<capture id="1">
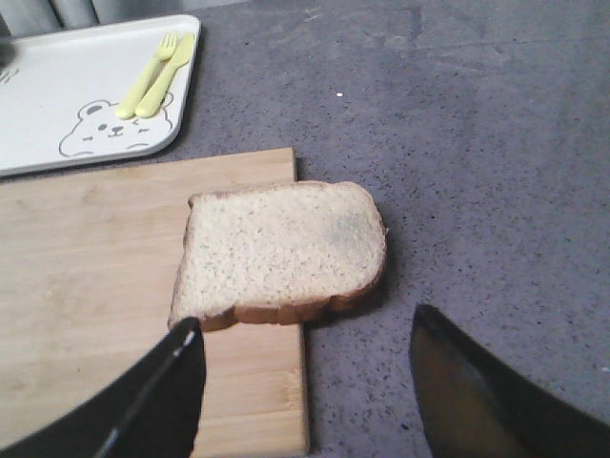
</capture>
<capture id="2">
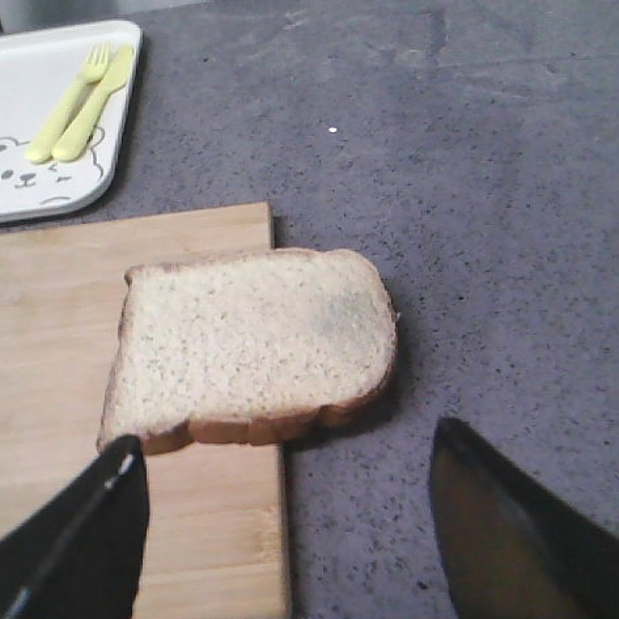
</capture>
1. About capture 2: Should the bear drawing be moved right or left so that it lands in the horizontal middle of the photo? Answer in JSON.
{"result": "right"}
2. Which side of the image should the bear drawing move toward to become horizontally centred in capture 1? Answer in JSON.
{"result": "right"}
